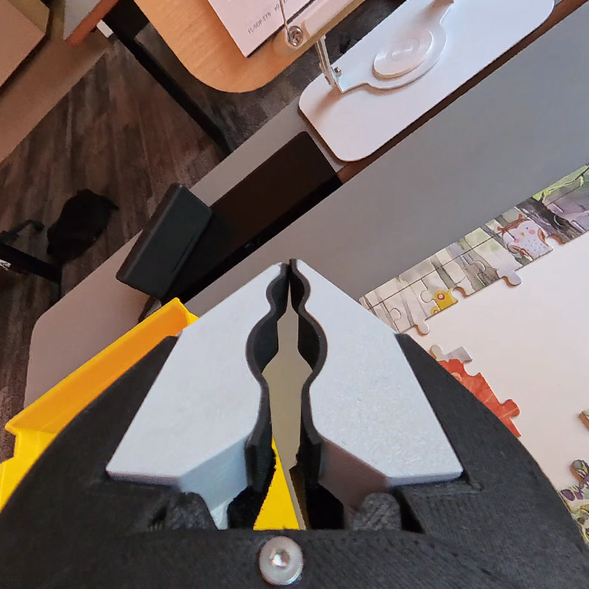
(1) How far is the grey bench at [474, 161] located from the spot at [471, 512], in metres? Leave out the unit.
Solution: 0.31
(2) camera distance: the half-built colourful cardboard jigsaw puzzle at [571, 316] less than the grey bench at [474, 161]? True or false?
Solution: true
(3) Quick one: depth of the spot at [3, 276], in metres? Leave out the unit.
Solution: 2.72
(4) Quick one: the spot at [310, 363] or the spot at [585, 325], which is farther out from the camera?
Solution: spot at [585, 325]
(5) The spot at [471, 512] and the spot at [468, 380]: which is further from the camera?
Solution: spot at [468, 380]
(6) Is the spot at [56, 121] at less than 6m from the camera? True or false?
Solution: true
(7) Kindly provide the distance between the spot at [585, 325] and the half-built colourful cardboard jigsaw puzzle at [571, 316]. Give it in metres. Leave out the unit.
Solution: 0.01
